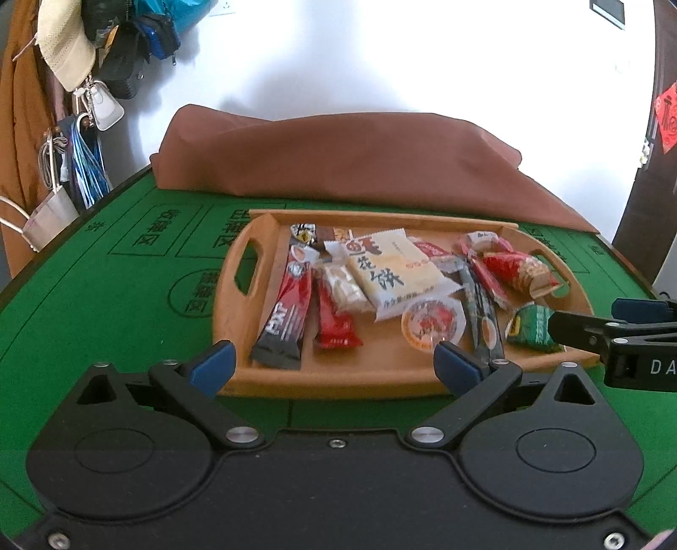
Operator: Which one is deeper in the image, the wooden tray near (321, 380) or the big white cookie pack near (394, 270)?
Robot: the big white cookie pack
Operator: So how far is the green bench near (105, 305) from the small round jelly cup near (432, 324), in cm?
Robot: 32.1 cm
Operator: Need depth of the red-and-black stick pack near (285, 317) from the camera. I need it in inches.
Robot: 9.6 in
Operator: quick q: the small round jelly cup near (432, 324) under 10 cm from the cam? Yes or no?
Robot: no
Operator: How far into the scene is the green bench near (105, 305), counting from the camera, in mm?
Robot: 268 mm
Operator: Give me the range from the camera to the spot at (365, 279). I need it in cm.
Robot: 26.9 cm
